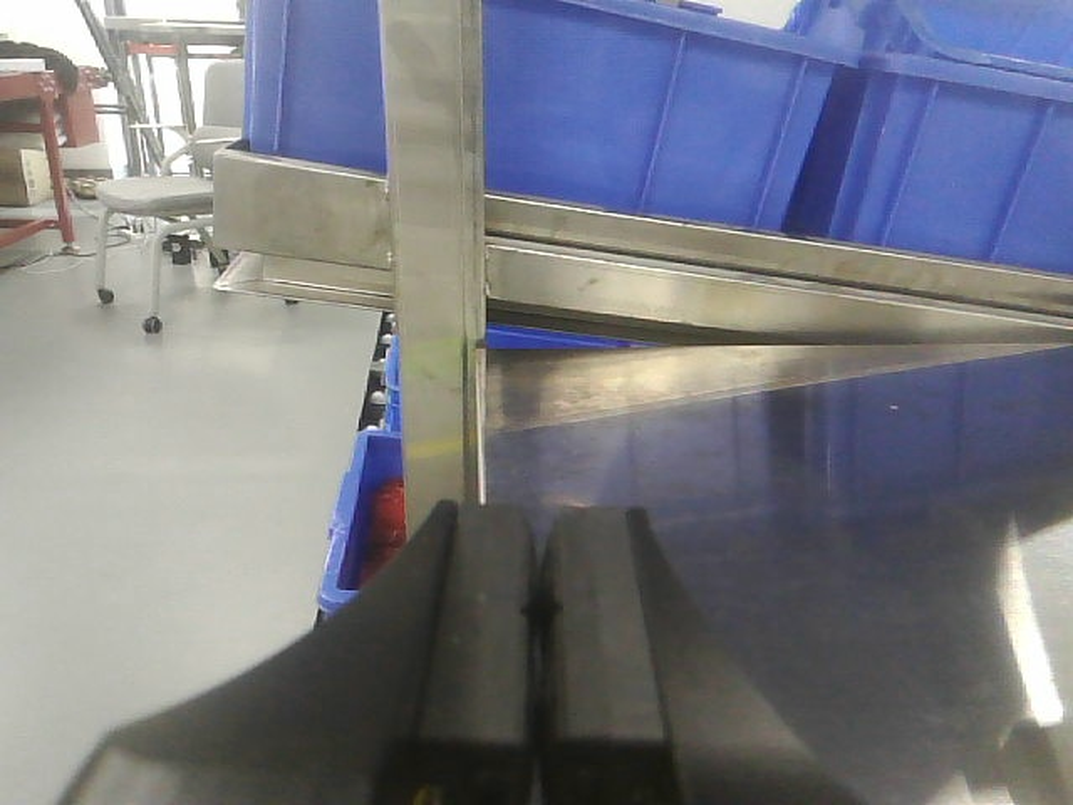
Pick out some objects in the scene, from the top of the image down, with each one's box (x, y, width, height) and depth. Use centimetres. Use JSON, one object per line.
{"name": "blue plastic bin", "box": [246, 0, 609, 230], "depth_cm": 64.6}
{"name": "blue plastic bin", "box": [788, 55, 285, 218], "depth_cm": 66.4}
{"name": "blue plastic bin", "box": [319, 431, 83, 184], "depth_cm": 94.9}

